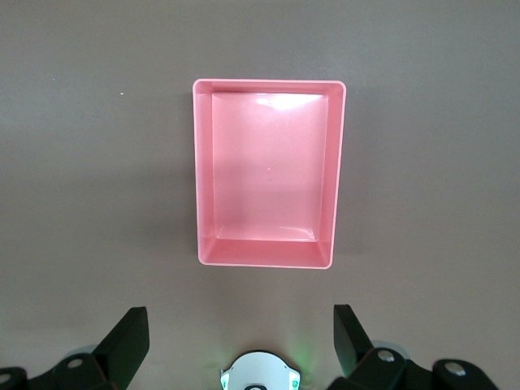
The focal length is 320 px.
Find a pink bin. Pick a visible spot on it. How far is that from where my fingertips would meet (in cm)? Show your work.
Where the fingertips would meet: pixel (241, 310), depth ≈ 16.4 cm
Pink bin: pixel (268, 85), depth ≈ 52.5 cm
Ahead = object depth - fingertip depth = 52.5 - 16.4 = 36.1 cm
Right of the fingertips ≈ 2.2 cm
Down from the fingertips ≈ -24.5 cm
Straight-line distance = √(ahead² + right² + down²) = √(36.1² + 2.2² + (-24.5)²) = 43.7 cm
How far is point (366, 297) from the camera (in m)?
0.681
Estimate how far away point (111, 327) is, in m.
0.729
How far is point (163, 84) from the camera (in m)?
0.588
